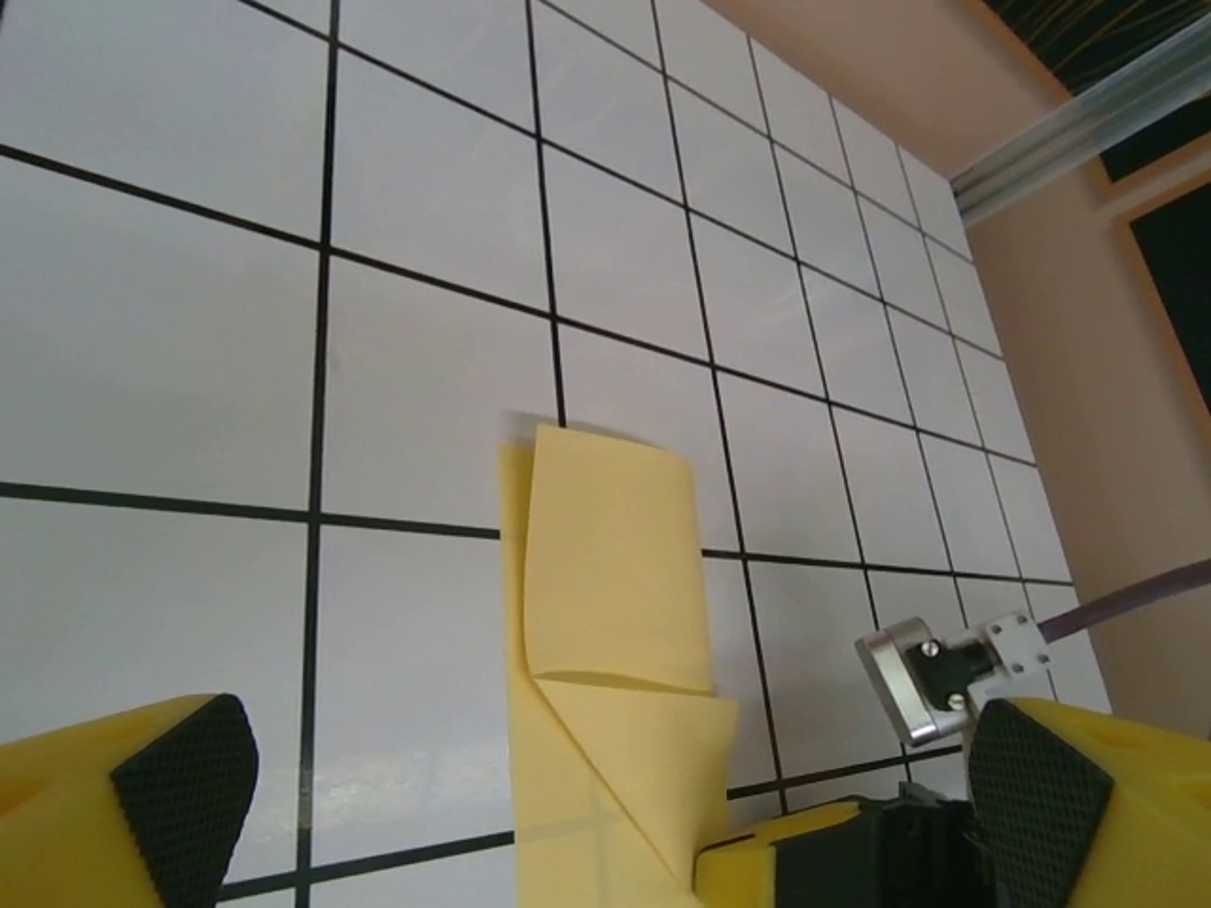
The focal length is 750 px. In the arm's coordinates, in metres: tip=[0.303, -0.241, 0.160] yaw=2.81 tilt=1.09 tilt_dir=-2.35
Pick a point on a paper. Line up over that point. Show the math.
Paper: at (619, 727)
Where the gripper would land: (251, 779)
Offset right in the picture ≈ 0.126 m
Offset up in the picture ≈ 0.023 m
Picture right, in the arm's axes = (cos(yaw), sin(yaw)) = (cos(2.81), sin(2.81)) = (-0.946, 0.326)
Picture up, in the arm's axes = (-sin(yaw), cos(yaw)) = (-0.326, -0.946)
Move = offset right × picture right + offset up × picture up = 0.126 × (-0.946, 0.326) + 0.023 × (-0.326, -0.946) = (-0.127, 0.019) m
New position = tip + move = (0.303, -0.241) + (-0.127, 0.019) = (0.176, -0.222) m
Distance to move = √((-0.127)² + 0.019²) = 0.128 m
Lined up before moving (within 0.02 m)? 0.128 ≥ 0.02, so no
